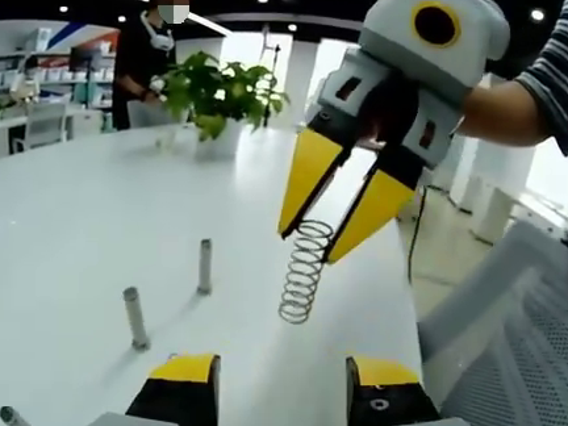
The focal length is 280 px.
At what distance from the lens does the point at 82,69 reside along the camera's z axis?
2553mm

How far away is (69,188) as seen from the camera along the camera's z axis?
442 mm

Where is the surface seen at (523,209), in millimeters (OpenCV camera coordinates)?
(2933, -90, 2478)

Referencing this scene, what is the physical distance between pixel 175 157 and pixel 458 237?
10.796 feet

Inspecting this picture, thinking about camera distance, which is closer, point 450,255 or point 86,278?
point 86,278

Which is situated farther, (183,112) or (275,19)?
(275,19)

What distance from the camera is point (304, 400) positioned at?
0.556 ft

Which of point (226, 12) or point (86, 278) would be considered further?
point (226, 12)

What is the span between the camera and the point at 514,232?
0.678 feet

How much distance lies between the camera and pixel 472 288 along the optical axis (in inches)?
8.96

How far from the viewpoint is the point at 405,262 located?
39.8 centimetres

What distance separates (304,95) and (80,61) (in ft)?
12.289

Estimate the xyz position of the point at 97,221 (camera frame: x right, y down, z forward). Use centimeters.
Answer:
(-27.8, 0.9, 35.1)

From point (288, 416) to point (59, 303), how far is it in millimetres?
230

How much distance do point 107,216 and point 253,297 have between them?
0.275 metres

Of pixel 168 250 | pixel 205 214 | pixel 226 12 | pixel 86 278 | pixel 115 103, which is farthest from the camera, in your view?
pixel 226 12

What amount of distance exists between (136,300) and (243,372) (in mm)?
96

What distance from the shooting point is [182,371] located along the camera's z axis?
0.266 feet

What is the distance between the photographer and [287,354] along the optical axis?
8.30 inches

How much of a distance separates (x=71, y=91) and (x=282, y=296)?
4.023 meters

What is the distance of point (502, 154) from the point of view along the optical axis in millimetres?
3365

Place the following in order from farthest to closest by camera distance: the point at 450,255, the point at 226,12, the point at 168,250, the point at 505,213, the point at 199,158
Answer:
the point at 226,12 > the point at 505,213 > the point at 450,255 > the point at 199,158 > the point at 168,250

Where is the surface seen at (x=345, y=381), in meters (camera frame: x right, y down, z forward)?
(0.048, 0.134, 0.189)
